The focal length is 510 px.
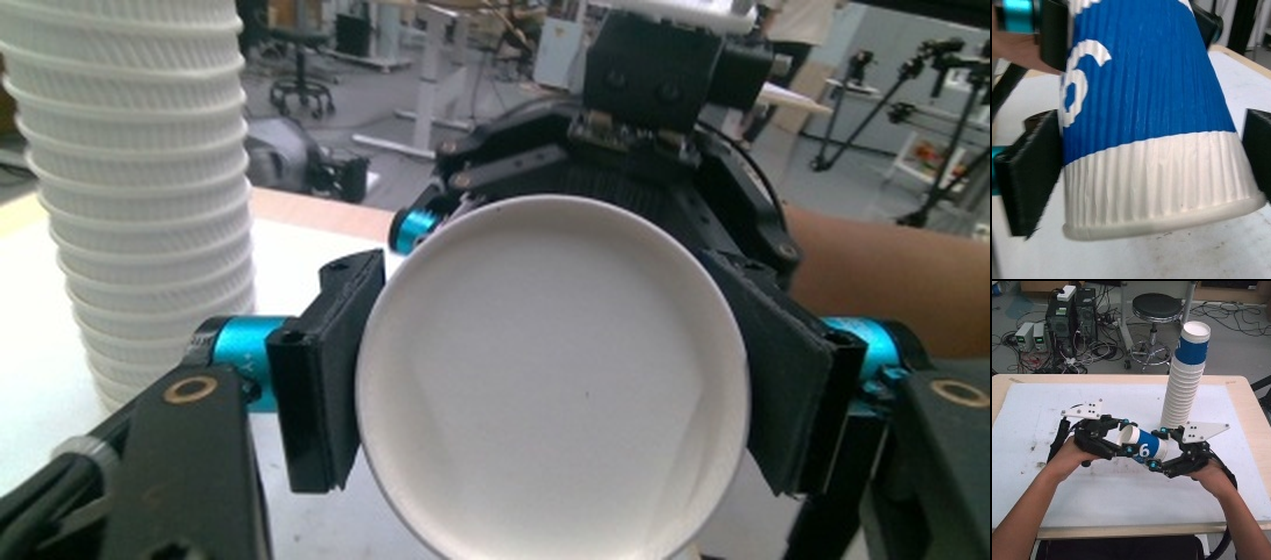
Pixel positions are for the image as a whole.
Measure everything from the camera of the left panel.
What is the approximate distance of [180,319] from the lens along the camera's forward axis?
8.91 inches

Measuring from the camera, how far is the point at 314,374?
0.07 meters

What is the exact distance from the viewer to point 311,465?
0.253 ft

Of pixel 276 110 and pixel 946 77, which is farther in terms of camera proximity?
pixel 276 110

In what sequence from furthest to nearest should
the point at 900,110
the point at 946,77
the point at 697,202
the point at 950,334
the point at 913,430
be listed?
the point at 900,110 → the point at 946,77 → the point at 950,334 → the point at 697,202 → the point at 913,430

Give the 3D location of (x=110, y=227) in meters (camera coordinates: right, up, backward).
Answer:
(-0.150, 0.021, -0.197)

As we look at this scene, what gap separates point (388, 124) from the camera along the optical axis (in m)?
3.22

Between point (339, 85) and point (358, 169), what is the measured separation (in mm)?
2191

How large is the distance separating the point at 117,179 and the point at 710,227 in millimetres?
213

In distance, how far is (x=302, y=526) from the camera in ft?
0.80

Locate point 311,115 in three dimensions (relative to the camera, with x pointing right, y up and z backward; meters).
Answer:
(-1.117, 1.003, -3.075)

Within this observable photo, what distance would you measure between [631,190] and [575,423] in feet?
0.40

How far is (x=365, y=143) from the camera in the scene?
2.82 metres

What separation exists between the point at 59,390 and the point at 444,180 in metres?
0.26

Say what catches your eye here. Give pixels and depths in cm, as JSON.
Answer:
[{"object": "cup", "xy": [550, 339], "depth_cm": 8.1}]

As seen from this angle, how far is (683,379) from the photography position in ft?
0.26

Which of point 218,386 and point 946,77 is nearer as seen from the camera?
point 218,386

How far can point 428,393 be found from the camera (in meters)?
0.08
